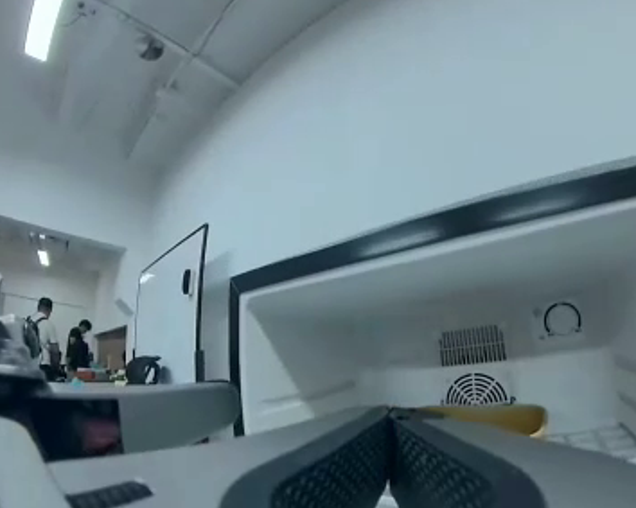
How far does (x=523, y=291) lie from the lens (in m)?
0.26

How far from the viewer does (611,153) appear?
0.39 meters

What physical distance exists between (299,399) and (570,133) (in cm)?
83.4

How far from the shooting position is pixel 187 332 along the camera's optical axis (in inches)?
47.43

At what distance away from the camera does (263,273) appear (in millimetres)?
275

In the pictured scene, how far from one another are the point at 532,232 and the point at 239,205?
1.44m

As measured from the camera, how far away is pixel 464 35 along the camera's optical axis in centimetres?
76.2

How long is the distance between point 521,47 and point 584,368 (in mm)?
971

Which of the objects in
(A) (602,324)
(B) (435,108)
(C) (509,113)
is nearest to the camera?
(A) (602,324)

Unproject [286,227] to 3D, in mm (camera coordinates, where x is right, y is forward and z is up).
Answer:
(-129, 1130, 110)

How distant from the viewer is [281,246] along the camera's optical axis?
1.12 metres

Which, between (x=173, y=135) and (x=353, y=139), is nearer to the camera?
(x=353, y=139)

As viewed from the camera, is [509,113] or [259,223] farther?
[259,223]

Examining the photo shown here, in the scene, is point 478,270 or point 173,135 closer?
point 478,270

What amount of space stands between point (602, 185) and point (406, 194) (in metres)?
0.69

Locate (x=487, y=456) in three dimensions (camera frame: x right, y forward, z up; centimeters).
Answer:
(4.4, 5.3, -5.7)

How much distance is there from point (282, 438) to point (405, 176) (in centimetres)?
82.3

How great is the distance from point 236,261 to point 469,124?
112.9 centimetres

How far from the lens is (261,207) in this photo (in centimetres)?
129.5

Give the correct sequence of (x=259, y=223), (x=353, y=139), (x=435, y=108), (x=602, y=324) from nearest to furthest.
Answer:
(x=602, y=324) < (x=435, y=108) < (x=353, y=139) < (x=259, y=223)

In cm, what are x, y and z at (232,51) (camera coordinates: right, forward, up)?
(-68.8, 179.2, 147.1)

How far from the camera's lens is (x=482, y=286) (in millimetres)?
230

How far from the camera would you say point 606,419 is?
6.45 inches
